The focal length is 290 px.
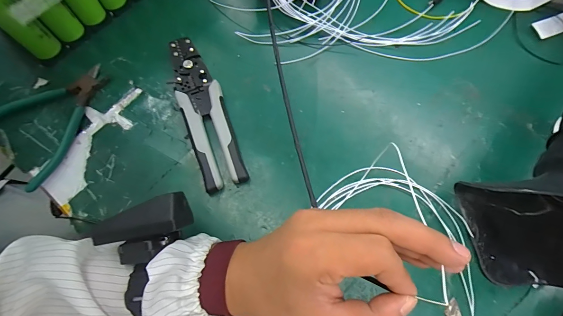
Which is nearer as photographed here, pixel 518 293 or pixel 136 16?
pixel 518 293

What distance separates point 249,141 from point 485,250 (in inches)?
10.68

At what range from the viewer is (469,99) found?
0.355 meters

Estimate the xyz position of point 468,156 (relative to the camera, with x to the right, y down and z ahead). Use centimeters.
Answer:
(21.4, -0.1, 33.2)

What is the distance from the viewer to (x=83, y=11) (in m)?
0.367

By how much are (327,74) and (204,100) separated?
0.506 feet

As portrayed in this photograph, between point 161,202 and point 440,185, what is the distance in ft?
0.933

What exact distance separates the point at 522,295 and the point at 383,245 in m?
0.240

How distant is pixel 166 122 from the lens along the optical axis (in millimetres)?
339

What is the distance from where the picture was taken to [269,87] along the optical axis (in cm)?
35.6

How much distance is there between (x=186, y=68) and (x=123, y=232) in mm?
213

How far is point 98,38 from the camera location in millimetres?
381

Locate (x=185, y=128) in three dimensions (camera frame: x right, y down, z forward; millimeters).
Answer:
(-109, -33, 329)

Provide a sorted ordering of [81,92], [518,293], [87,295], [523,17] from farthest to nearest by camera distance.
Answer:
[523,17] > [81,92] > [518,293] > [87,295]

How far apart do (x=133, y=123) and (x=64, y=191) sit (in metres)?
0.100

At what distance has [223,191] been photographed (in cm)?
31.6

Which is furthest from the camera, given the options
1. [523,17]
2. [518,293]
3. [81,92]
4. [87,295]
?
[523,17]

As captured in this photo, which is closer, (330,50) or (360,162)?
(360,162)

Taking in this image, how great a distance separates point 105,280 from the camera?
22.4 cm

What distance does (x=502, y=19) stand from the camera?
393mm

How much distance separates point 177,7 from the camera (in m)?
0.400

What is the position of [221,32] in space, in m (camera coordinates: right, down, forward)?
(-0.079, -0.164, 0.378)

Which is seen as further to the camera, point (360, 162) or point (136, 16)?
point (136, 16)
